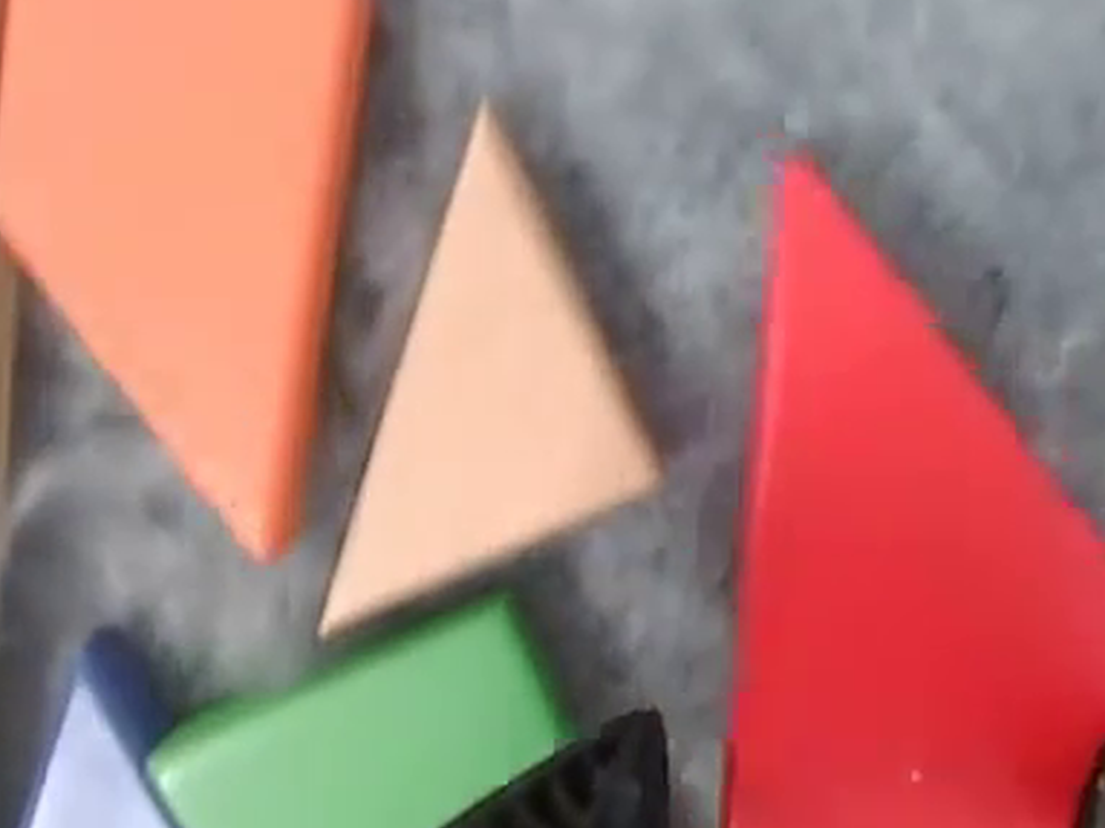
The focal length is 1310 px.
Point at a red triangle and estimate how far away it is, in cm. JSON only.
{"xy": [947, 641], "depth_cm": 11.6}
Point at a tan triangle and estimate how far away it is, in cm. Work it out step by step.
Position in the image: (512, 439)
Edge pixels: (398, 367), (654, 448)
Size in the image = sqrt((654 - 398)^2 + (448 - 367)^2) = 269 px
Physical size: about 2.3 cm
Distance = focal length * physical size / size in the image = 1310 * 2.3 / 269 = 11.2 cm
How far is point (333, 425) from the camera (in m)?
0.121
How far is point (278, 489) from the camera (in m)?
0.112
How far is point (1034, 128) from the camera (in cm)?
11.5
